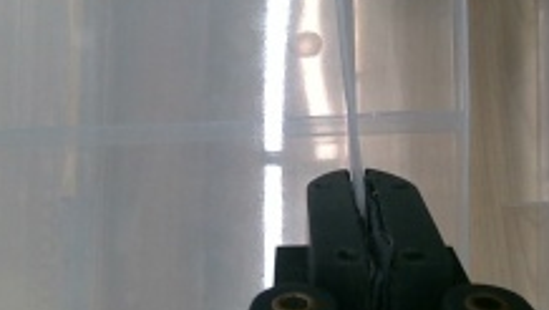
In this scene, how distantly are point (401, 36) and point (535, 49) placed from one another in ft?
0.214

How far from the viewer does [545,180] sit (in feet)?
0.845

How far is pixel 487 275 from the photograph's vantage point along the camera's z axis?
0.261 m

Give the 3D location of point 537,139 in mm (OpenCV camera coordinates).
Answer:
(128, -7, 260)

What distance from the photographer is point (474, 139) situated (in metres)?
0.268

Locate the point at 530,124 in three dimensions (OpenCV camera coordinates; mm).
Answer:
(125, -15, 262)

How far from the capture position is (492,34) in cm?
27.1

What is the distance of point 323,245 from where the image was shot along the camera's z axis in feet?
0.287

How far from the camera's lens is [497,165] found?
0.868ft

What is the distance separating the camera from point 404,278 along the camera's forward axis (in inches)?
3.07

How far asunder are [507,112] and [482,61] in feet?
0.093

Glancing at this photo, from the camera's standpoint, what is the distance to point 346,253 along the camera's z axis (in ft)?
0.281

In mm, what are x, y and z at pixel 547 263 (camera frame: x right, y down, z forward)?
(131, 52, 253)

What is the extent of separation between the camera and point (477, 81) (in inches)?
10.66
